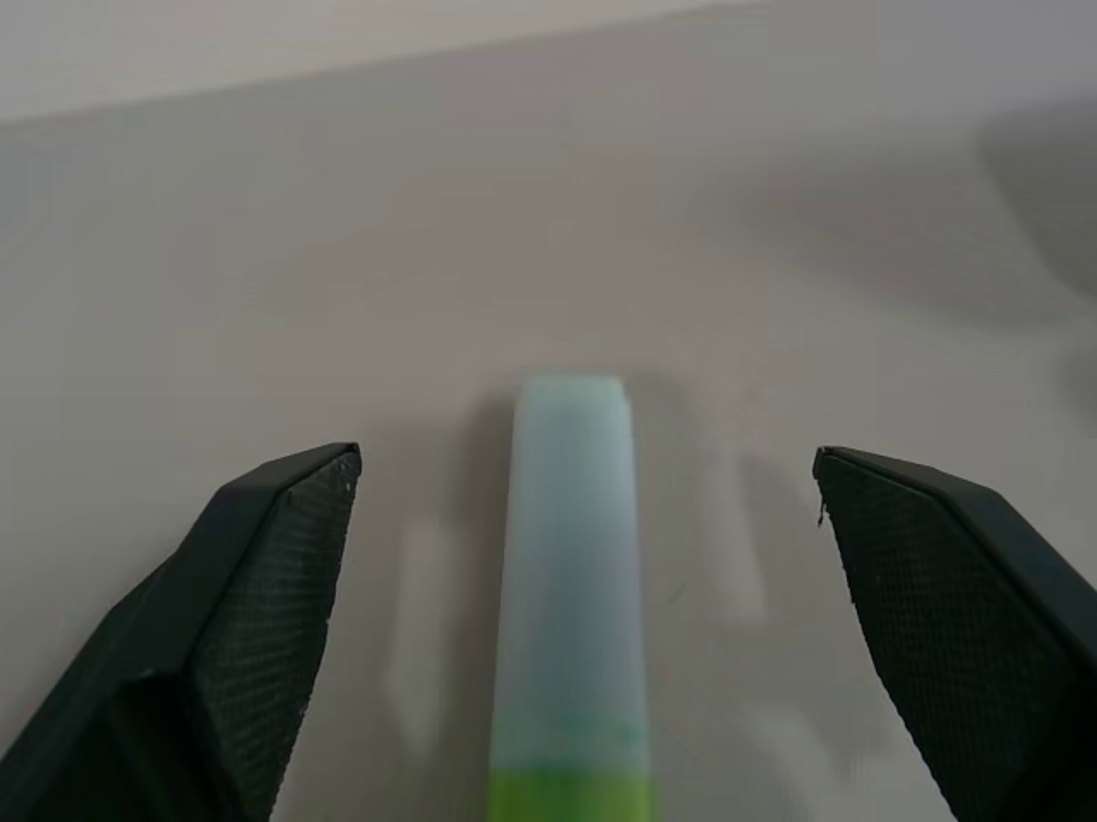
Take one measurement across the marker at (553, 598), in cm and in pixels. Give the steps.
True size ≈ 2.4 cm
Edges: (501, 598), (641, 598)
Apparent size = 641 - 501 = 140 px
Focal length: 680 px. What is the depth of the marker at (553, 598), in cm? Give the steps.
Depth = focal length * true size / apparent size = 680 * 2.4 / 140 = 11.7 cm
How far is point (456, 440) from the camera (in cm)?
14.7
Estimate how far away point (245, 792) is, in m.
0.064
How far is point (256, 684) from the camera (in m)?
0.066
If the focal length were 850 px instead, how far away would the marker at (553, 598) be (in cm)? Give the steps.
Depth = focal length * true size / apparent size = 850 * 2.4 / 140 = 14.6 cm
